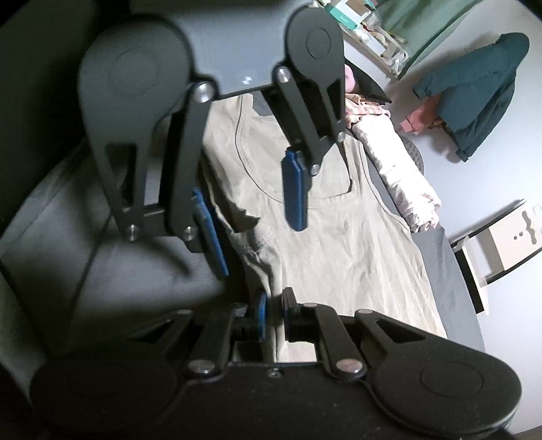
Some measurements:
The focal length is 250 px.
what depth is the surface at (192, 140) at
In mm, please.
Approximately 86 mm.
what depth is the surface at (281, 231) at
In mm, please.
Approximately 238 mm.
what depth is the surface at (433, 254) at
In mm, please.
Approximately 453 mm.
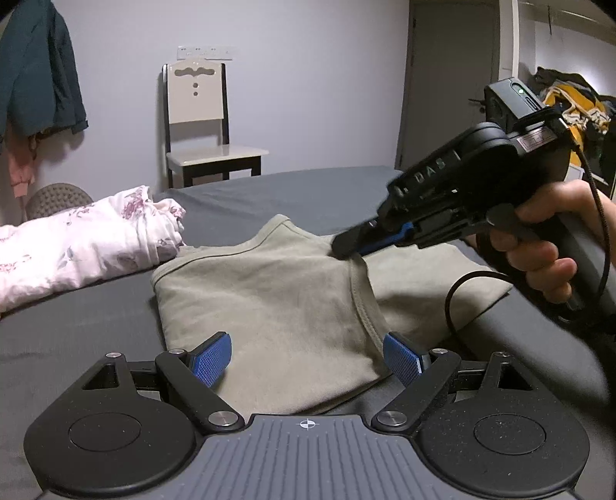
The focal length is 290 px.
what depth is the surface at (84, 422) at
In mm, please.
Approximately 45 mm.
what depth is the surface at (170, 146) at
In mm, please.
Approximately 1296 mm.
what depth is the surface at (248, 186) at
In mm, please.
Approximately 537 mm.
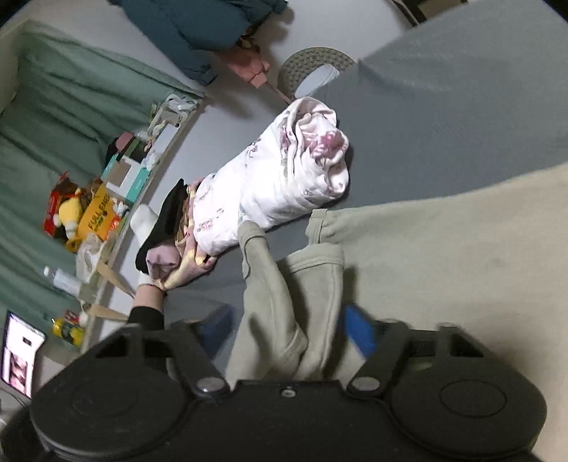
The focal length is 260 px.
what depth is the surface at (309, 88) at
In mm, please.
Approximately 1071 mm.
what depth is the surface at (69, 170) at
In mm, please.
Approximately 1113 mm.
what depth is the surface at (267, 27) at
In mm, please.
Approximately 1086 mm.
